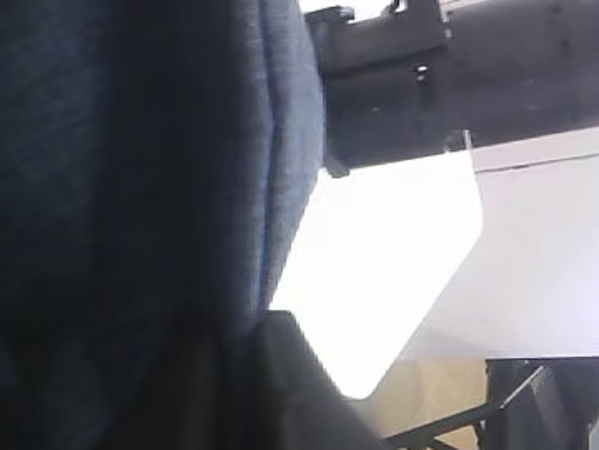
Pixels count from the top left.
**Question:** How far does point (300, 370) sit from point (468, 190)? (in mm)
**Answer:** 797 mm

**Question:** Give me the range from the camera to point (358, 284). (in mm)
**Answer:** 596 mm

**Question:** What's the depth of point (391, 420) in this frame? (in mm)
**Answer:** 2451 mm

**Question:** how about point (155, 442), is it farther than 60 mm from the camera
**Answer:** yes

**Question:** i need the depth for point (300, 370)
(in mm)
**Answer:** 99 mm

**Question:** Order point (468, 190) and point (420, 219) by distance to the camera: which is closest?
**Answer:** point (420, 219)

**Question:** How far do you reckon point (287, 424) is from point (420, 219)? (in mm)
**Answer:** 653 mm

